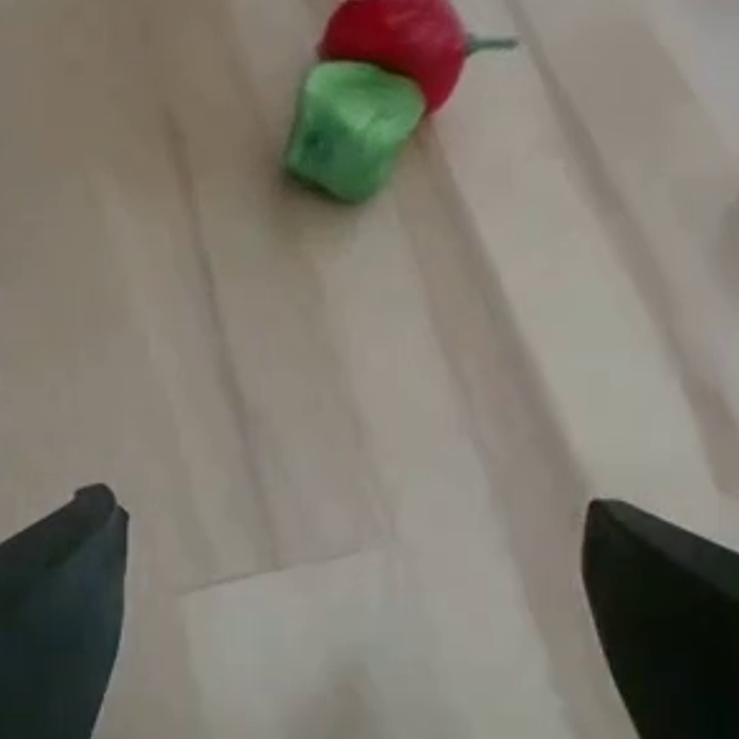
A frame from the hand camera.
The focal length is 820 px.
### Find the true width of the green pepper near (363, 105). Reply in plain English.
2.6 cm or so.

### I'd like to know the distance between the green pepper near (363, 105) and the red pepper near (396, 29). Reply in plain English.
Close to 2.9 cm.

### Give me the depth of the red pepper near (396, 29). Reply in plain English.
The depth is 20.2 cm.

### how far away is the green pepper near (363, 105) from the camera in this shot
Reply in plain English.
Roughly 18.8 cm.

